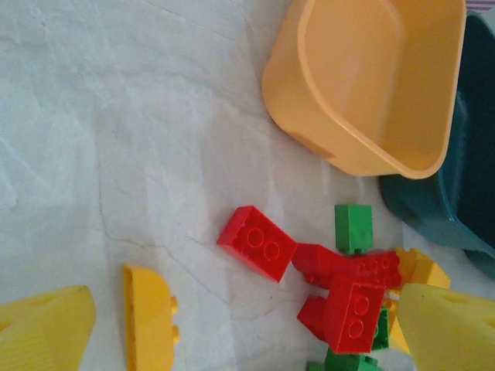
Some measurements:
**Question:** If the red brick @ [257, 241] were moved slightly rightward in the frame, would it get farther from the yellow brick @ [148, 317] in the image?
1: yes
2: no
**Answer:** 1

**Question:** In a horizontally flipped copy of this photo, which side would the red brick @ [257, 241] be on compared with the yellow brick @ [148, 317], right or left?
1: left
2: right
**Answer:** 1

